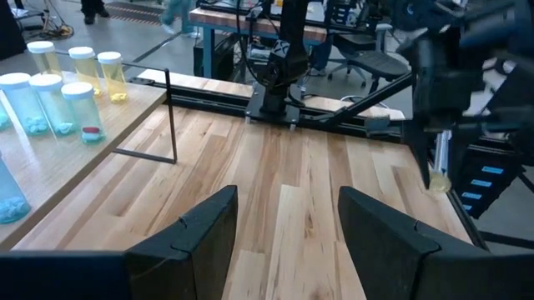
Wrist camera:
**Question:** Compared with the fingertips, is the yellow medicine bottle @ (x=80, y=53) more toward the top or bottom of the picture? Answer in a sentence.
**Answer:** The yellow medicine bottle @ (x=80, y=53) is nearer the top of the picture than the fingertips.

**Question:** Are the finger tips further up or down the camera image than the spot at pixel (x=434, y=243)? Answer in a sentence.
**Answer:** In the camera image, the finger tips appear further up.

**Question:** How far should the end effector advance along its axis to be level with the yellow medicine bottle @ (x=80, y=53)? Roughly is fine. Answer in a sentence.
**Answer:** The approach depth from the fingertips to the yellow medicine bottle @ (x=80, y=53) is about 257 millimeters.

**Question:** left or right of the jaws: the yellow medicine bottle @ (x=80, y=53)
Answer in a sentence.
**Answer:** Compared with the jaws, the yellow medicine bottle @ (x=80, y=53) is off to the left.

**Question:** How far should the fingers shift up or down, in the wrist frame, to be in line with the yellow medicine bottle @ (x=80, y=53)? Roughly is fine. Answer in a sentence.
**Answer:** To line the gripper up with the yellow medicine bottle @ (x=80, y=53) in its own frame, it must move 57 millimeters up.

